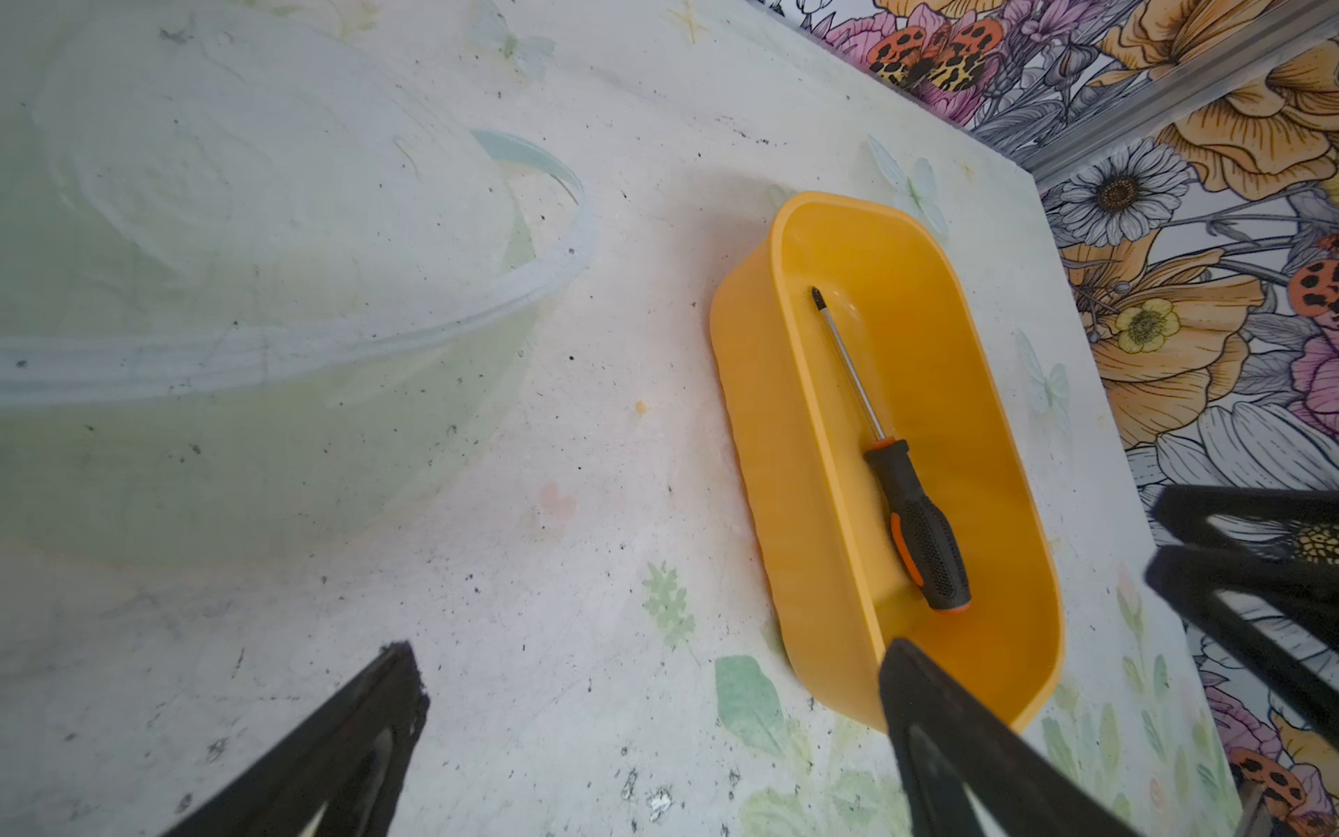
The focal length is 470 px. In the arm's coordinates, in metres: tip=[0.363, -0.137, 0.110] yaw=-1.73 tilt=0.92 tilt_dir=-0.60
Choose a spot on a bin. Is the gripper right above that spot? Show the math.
Bin: pixel (754, 405)
Spot straight below the gripper: (519, 633)
Error right in the image ~ 0.100 m
Error up in the image ~ 0.095 m
Image right, in the arm's axes = (cos(yaw), sin(yaw)) = (cos(-1.73), sin(-1.73)) = (-0.159, -0.987)
Image up, in the arm's axes = (-sin(yaw), cos(yaw)) = (0.987, -0.159)
Move = error right * image right + error up * image up = 0.100 * (-0.159, -0.987) + 0.095 * (0.987, -0.159) = (0.078, -0.114) m
New position = tip + move = (0.363, -0.137) + (0.078, -0.114) = (0.441, -0.251) m
Distance to move = sqrt(0.078**2 + (-0.114)**2) = 0.138 m
Lined up (within 0.02 m)? 0.138 >= 0.02, so no
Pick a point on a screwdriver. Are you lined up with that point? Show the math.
Screwdriver: pixel (916, 525)
Spot straight below the gripper: (519, 633)
Error right in the image ~ 0.236 m
Error up in the image ~ 0.048 m
Image right, in the arm's axes = (cos(yaw), sin(yaw)) = (cos(-1.73), sin(-1.73)) = (-0.159, -0.987)
Image up, in the arm's axes = (-sin(yaw), cos(yaw)) = (0.987, -0.159)
Move = error right * image right + error up * image up = 0.236 * (-0.159, -0.987) + 0.048 * (0.987, -0.159) = (0.010, -0.241) m
New position = tip + move = (0.363, -0.137) + (0.010, -0.241) = (0.373, -0.378) m
Distance to move = sqrt(0.010**2 + (-0.241)**2) = 0.241 m
Lined up (within 0.02 m)? 0.241 >= 0.02, so no
